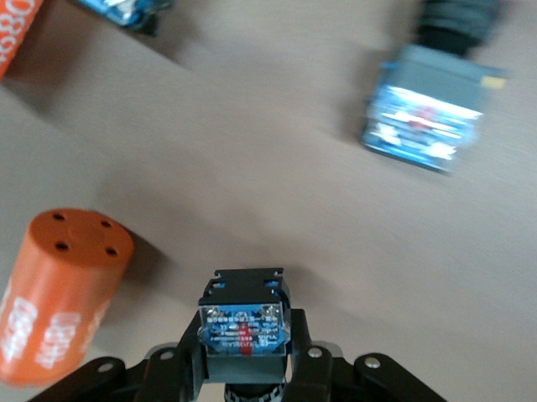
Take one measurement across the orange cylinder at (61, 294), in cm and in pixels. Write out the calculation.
Physical size ≈ 8.9 cm
Endpoints: (30, 385), (90, 211)
Size in the image = sqrt((90 - 30)^2 + (385 - 211)^2) = 184 px
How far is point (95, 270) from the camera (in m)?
0.141
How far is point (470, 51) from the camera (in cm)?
11.8
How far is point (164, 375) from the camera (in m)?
0.101
